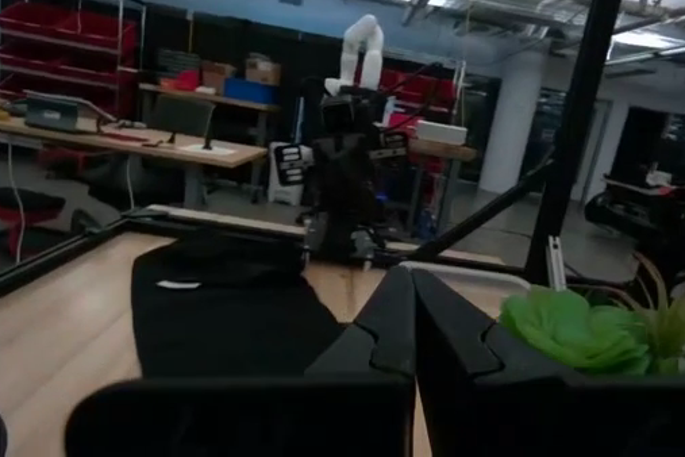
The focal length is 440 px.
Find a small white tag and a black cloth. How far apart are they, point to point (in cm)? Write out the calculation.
Small white tag: at (172, 285), depth ~ 56.1 cm
Black cloth: at (247, 326), depth ~ 49.8 cm
Offset in the image plane ~ 12.1 cm
Depth offset = 56.1 - 49.8 = 6.3 cm
Straight-line distance = sqrt(offset in the image plane**2 + depth offset**2) = sqrt(12.1**2 + 6.3**2) = 13.6 cm
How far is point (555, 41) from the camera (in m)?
4.71
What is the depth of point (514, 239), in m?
4.22
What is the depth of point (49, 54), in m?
3.64
